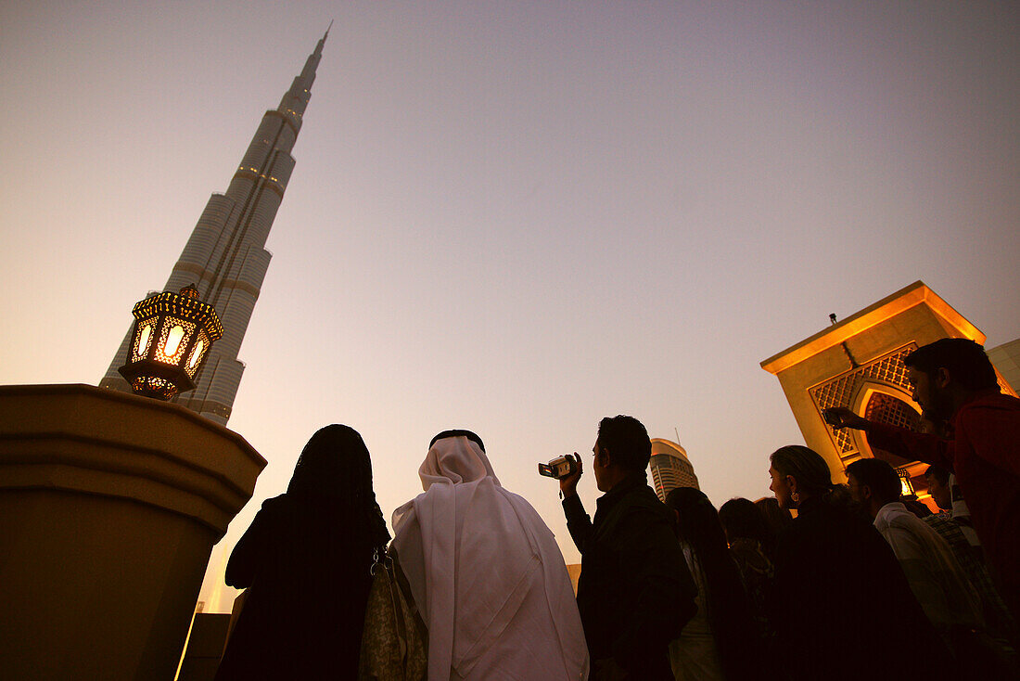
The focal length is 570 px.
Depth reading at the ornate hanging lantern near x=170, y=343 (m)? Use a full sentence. Seen from the camera, the ornate hanging lantern near x=170, y=343 lies at a depth of 3.69 meters.
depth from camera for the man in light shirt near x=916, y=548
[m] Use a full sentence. The man in light shirt near x=916, y=548 sits 2.18 meters from the camera.
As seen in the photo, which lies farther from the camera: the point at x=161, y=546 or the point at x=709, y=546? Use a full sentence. In this photo, of the point at x=161, y=546 and the point at x=709, y=546, the more distant one is the point at x=709, y=546.
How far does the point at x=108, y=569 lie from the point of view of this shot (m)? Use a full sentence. The distance from the camera to the point at x=108, y=569 is 1.45 meters.
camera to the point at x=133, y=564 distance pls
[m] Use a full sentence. The point at x=133, y=564 lies at roughly 1.48 meters from the camera.
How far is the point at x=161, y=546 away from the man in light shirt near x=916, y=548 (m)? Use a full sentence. The man in light shirt near x=916, y=548 lies at a distance from the point at x=161, y=546 of about 2.56 meters.
